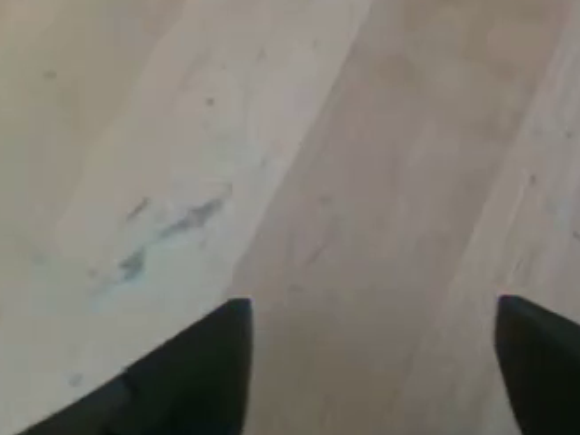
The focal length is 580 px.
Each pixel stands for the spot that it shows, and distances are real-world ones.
[request] Estimate the distance that separates the point at (398,96) and the point at (7,197).
[reply] It's about 91 millimetres.
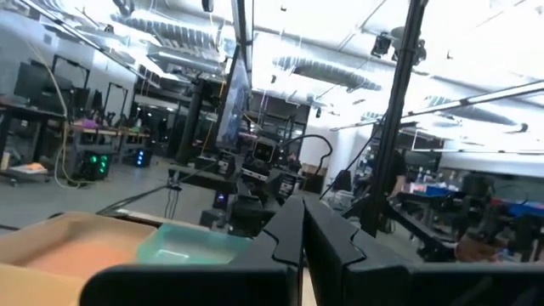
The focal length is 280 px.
[request] Estimate the distance that separates the point at (178,84) and the point at (222,223).
[reply] It's about 4843 millimetres.
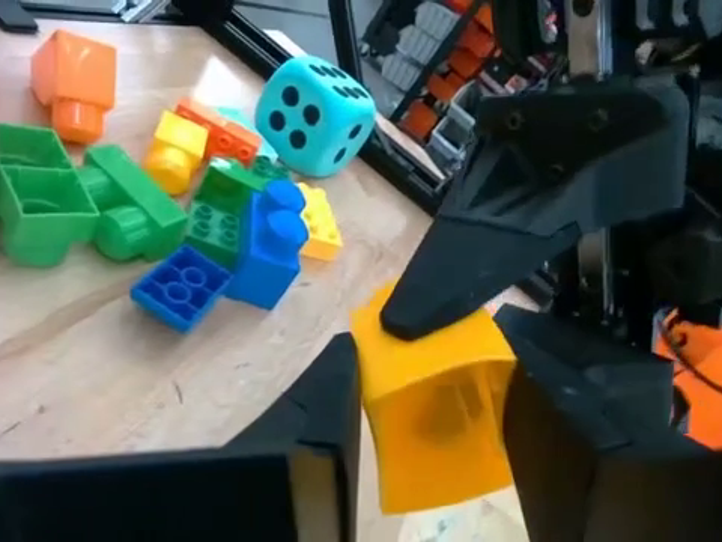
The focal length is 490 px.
[request] Estimate the distance that separates the point at (318,136) and the point at (253,65).
[reply] It's about 191 millimetres.
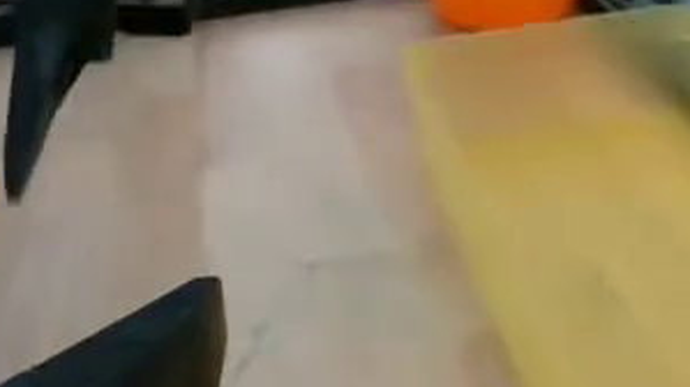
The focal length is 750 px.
[request] Estimate the distance that separates the point at (109,160) and the point at (596,307).
[reply] It's about 290 millimetres.
